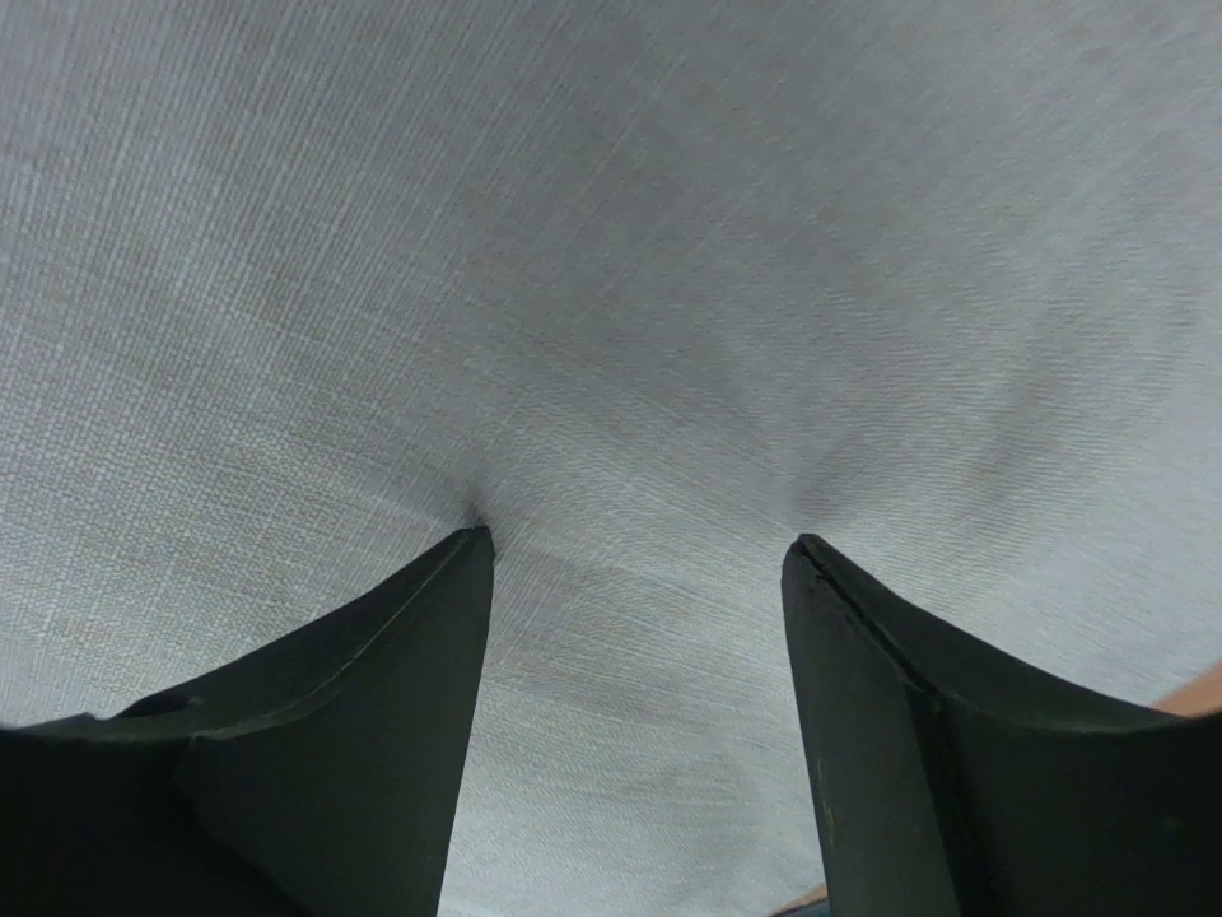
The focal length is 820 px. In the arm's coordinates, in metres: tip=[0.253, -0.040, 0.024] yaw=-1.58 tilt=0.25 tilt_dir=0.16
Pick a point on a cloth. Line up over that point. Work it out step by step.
Cloth: pixel (955, 282)
Where the gripper would land: (636, 496)
Error right in the image ≈ 0.052 m
Error up in the image ≈ 0.046 m
Image right, in the arm's axes = (cos(yaw), sin(yaw)) = (cos(-1.58), sin(-1.58)) = (-0.009, -1.000)
Image up, in the arm's axes = (-sin(yaw), cos(yaw)) = (1.000, -0.009)
Move = error right × image right + error up × image up = 0.052 × (-0.009, -1.000) + 0.046 × (1.000, -0.009) = (0.046, -0.052) m
New position = tip + move = (0.253, -0.040) + (0.046, -0.052) = (0.299, -0.092) m
Distance to move = √(0.046² + (-0.052)²) = 0.069 m
Lined up before the move (within 0.02 m)? 0.069 ≥ 0.02, so no
